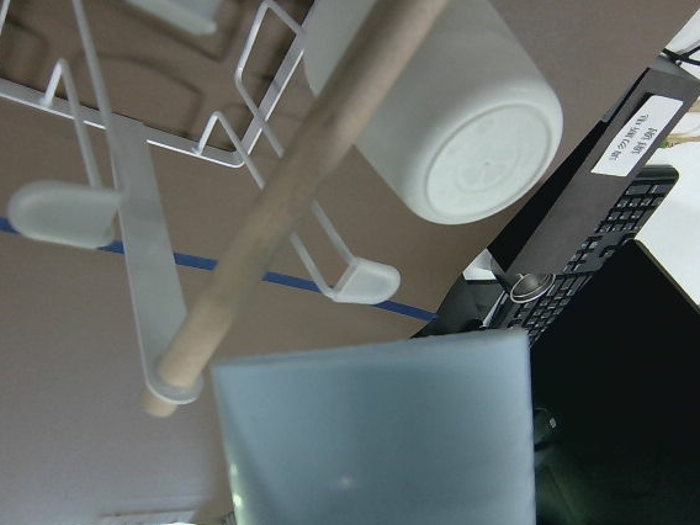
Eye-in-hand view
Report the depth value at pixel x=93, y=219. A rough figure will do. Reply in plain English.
I'd estimate 150mm.
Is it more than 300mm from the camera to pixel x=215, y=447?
Yes.
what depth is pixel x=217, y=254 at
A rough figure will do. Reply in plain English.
Pixel x=217, y=254 sits about 391mm away.
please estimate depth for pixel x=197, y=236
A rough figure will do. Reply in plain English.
Roughly 373mm from the viewpoint.
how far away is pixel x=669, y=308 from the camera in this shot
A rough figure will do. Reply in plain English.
It's roughly 459mm from the lens.
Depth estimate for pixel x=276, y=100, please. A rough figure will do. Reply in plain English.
Maybe 310mm.
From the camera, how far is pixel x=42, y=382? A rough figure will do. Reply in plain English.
421mm, roughly.
